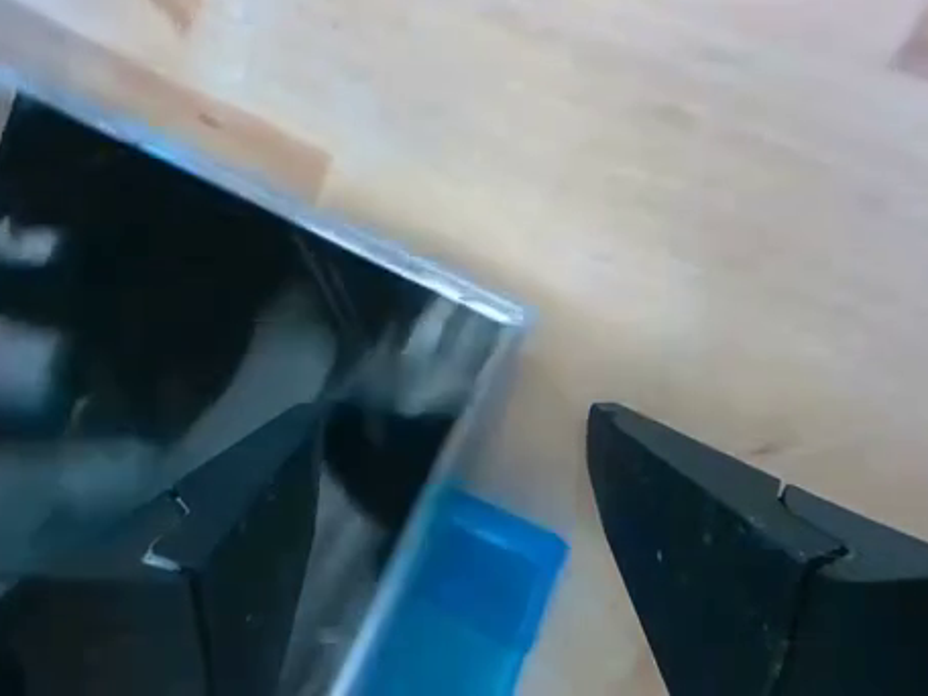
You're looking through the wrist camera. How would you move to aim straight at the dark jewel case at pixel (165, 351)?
left 0.061 m, then up 0.003 m
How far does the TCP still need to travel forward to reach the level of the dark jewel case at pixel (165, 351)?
around 0.033 m
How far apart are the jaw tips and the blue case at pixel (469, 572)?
around 0.025 m
